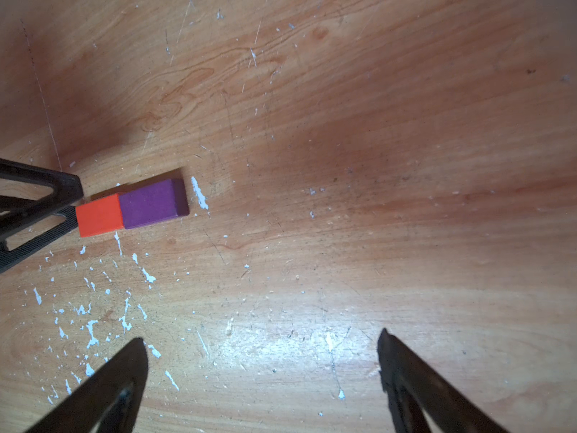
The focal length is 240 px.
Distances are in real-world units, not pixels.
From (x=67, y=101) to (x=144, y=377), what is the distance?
10.94 inches

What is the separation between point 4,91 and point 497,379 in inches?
20.45

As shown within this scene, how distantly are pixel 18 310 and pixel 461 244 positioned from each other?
0.460 m

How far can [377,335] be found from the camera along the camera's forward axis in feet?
0.530

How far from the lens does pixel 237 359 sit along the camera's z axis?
190mm

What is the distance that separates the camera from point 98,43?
211mm

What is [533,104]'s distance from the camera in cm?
13.4

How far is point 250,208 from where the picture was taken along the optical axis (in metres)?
0.179

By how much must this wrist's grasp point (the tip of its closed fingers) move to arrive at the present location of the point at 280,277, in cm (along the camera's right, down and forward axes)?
(0.3, -0.8, 8.1)

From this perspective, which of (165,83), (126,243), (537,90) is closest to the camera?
(537,90)

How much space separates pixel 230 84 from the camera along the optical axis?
17.7 cm

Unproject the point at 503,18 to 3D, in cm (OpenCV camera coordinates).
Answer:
(11.0, -9.5, 13.5)

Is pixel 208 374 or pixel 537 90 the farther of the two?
pixel 208 374

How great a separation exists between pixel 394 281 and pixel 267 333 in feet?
0.311

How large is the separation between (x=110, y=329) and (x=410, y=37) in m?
0.330

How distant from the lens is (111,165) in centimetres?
21.5

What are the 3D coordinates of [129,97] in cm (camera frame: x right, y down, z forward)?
(-14.5, -10.0, 20.4)

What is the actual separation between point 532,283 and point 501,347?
36 mm

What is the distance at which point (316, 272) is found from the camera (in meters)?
0.169

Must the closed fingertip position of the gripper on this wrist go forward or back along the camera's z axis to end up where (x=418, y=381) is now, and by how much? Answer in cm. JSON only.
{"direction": "back", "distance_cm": 1.8}

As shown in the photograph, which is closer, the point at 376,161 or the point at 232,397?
the point at 376,161

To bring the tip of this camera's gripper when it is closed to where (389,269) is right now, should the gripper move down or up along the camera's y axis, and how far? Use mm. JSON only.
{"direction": "up", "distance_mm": 19}

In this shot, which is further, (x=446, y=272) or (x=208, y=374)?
(x=208, y=374)

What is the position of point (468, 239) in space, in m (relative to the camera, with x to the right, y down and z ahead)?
(0.098, 0.011, 0.145)

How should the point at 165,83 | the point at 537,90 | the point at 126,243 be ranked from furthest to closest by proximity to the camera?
the point at 126,243
the point at 165,83
the point at 537,90

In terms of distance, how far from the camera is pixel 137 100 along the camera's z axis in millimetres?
202

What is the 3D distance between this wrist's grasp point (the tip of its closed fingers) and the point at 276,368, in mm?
103
